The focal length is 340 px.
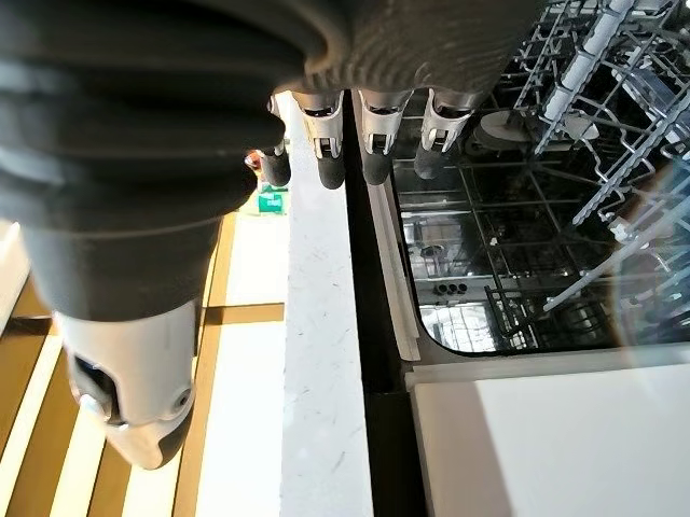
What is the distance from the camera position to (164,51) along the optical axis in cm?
4.4

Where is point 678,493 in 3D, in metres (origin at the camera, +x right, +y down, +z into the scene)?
(0.149, 0.094, 0.140)

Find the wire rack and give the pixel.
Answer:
(518, 238)

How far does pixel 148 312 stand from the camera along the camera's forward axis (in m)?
0.064

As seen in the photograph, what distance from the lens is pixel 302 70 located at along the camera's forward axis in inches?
2.31

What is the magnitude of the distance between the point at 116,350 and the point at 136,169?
3.6 cm

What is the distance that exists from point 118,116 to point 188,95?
0.40 inches

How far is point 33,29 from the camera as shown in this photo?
0.038 meters

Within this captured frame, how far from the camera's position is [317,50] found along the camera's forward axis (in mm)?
60

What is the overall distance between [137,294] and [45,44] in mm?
37

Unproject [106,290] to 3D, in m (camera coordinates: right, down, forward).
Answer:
(-0.038, 0.003, 0.058)

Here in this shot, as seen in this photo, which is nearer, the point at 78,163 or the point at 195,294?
the point at 78,163

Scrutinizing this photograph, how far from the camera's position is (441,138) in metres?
0.141

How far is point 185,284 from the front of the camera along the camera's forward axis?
0.215 ft

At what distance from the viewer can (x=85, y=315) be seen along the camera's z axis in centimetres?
6.0

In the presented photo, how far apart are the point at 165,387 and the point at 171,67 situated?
2.54 inches
